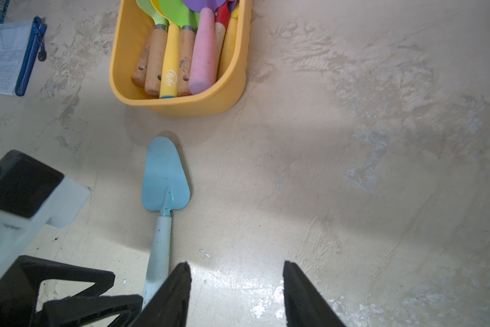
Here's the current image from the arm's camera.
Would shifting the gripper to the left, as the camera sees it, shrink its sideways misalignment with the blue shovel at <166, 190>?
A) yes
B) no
A
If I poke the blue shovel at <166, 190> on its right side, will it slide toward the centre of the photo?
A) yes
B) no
B
